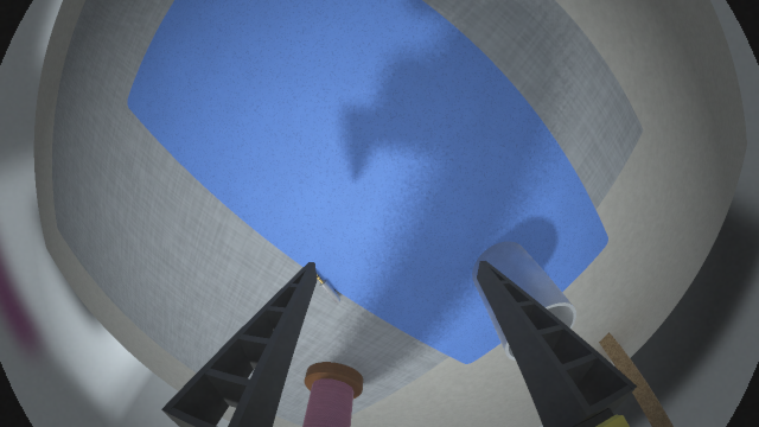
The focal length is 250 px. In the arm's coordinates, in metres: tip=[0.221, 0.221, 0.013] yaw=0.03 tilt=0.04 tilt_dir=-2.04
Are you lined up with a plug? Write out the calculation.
Plug: pixel (329, 290)
Where the gripper would land: (393, 208)
Offset right in the image ≈ -0.067 m
Offset up in the image ≈ -0.088 m
Image right, in the arm's axes = (cos(yaw), sin(yaw)) = (cos(0.03), sin(0.03)) = (1.000, 0.030)
Image up, in the arm's axes = (-sin(yaw), cos(yaw)) = (-0.030, 1.000)
Move = offset right × image right + offset up × image up = -0.067 × (1.000, 0.030) + (-0.088) × (-0.030, 1.000) = (-0.064, -0.090) m
New position = tip + move = (0.221, 0.221) + (-0.064, -0.090) = (0.157, 0.131) m
Length of the move = √((-0.064)² + (-0.090)²) = 0.110 m
Lined up (within 0.02 m)? 0.110 ≥ 0.02, so no
